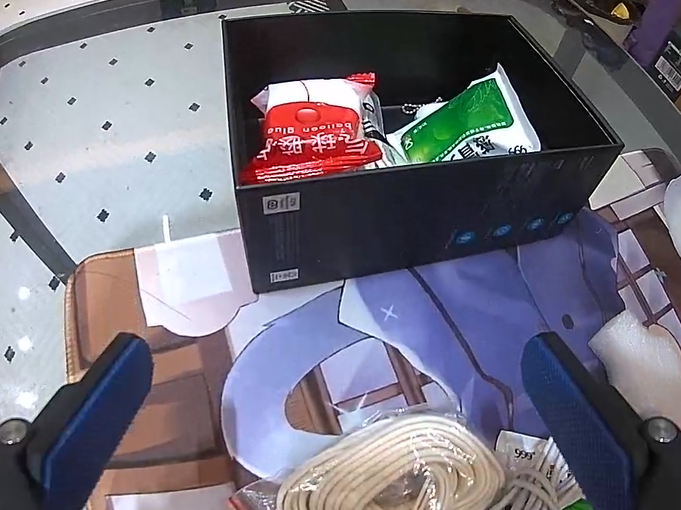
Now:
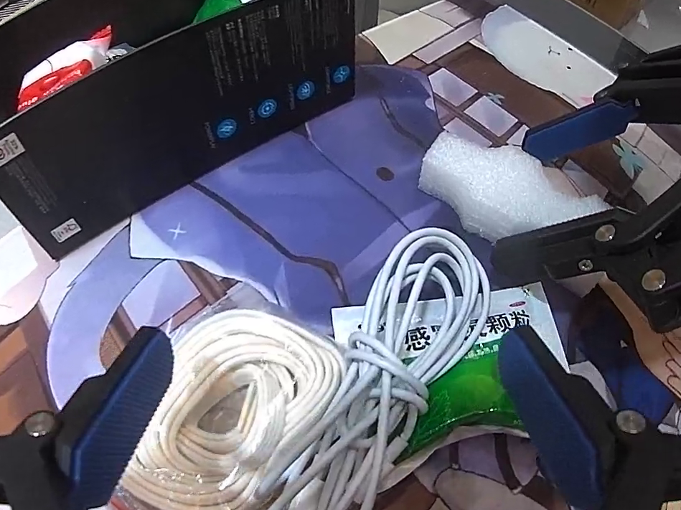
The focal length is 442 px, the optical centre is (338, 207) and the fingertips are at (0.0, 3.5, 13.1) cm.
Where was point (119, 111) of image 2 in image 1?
[396, 203]
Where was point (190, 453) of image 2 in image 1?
out of view
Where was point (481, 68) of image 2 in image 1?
[657, 240]
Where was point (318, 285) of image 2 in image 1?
[495, 405]
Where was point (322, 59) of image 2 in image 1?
[561, 204]
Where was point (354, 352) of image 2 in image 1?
[529, 484]
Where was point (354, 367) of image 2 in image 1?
[516, 492]
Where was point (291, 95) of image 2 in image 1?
[524, 225]
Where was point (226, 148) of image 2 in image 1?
[453, 250]
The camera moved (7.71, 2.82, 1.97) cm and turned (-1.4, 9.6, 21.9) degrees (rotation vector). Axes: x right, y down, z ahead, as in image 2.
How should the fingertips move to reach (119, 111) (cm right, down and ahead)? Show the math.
Match in image 1: (396, 203)
Lens distortion: too large to triangulate
Depth by eye ≈ 15.1 cm
Right of the camera ≈ -8.4 cm
Down from the camera ≈ -3.7 cm
From the fingertips = (right, down, depth) − fingertips = (-8.4, -3.7, 15.1) − (0.0, 3.5, 13.1) = (-8.4, -7.2, 2.0) cm
Is that point where the fingertips would close? no
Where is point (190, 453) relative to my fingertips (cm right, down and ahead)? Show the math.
Match in image 1: out of view, so can't triangulate
Depth by eye ≈ 11.6 cm
Right of the camera ≈ -4.6 cm
Down from the camera ≈ 7.6 cm
From the fingertips = (right, down, depth) − fingertips = (-4.6, 7.6, 11.6) − (0.0, 3.5, 13.1) = (-4.6, 4.1, -1.5) cm
Is that point where the fingertips would close? no
